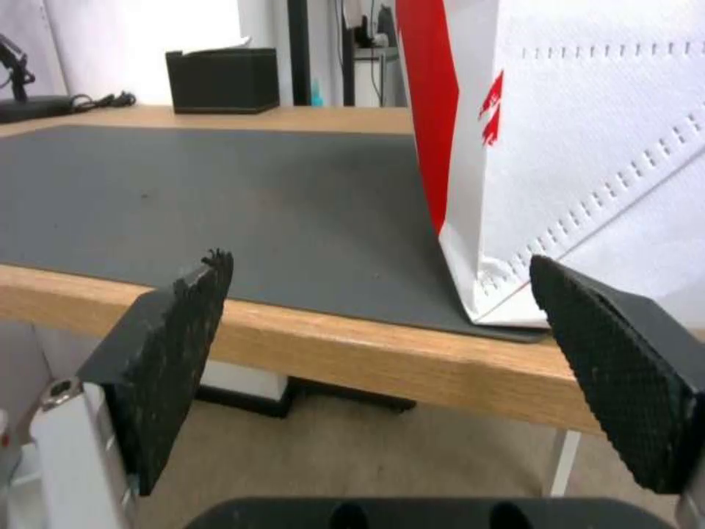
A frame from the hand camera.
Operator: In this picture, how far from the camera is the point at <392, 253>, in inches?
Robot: I'd say 10.8 in.
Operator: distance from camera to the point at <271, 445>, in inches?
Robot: That's 44.1 in.
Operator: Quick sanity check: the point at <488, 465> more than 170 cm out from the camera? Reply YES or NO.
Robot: NO.
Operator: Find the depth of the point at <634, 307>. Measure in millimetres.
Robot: Roughly 89 mm.
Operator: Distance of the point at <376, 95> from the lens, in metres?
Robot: 2.205 m from the camera.
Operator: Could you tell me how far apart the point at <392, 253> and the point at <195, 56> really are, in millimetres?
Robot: Straight line: 670 mm.
